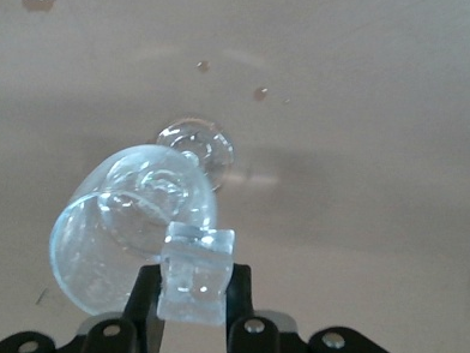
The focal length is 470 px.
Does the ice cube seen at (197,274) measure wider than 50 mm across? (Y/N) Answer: N
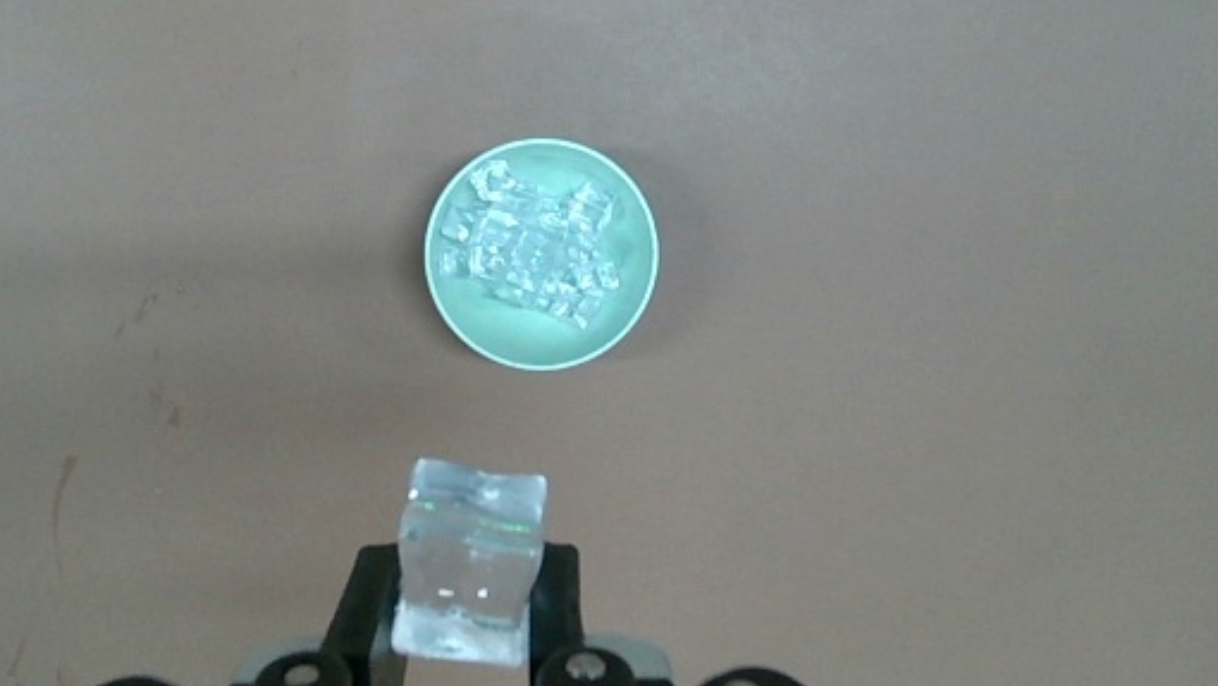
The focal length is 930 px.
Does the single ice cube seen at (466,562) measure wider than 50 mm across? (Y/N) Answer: N
